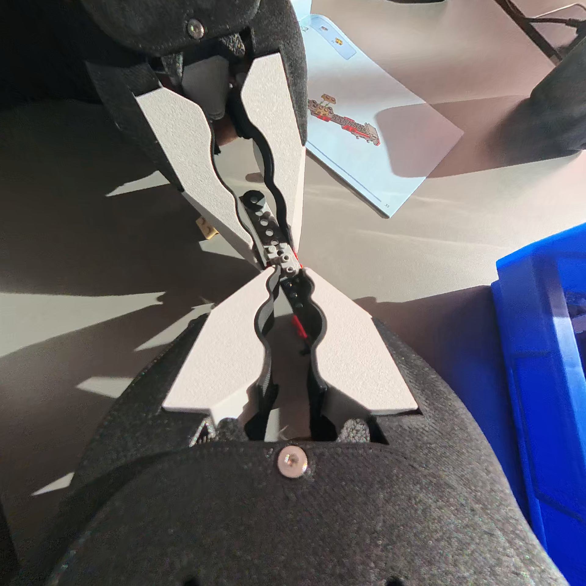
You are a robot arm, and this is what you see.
The spot at x=579, y=27: how much farther than the spot at x=5, y=258?
a: 114 millimetres
b: 60 millimetres
Answer: a
The spot at x=318, y=369: less than 40 millimetres from camera?
a: No
b: Yes
Answer: a
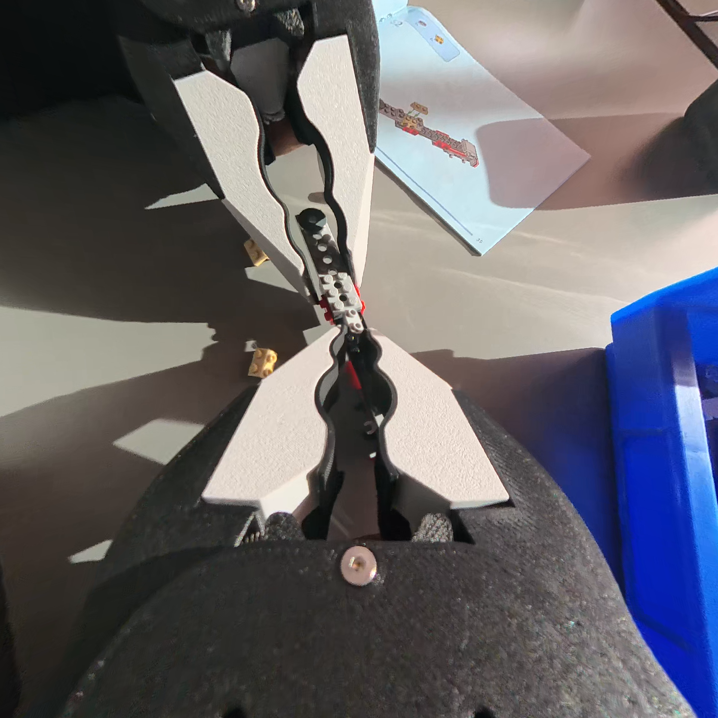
The spot at x=136, y=439: how much farther than the spot at x=247, y=42?
Answer: 35 millimetres
The spot at x=717, y=63: less than 100 millimetres from camera?
a: No
b: Yes
Answer: a
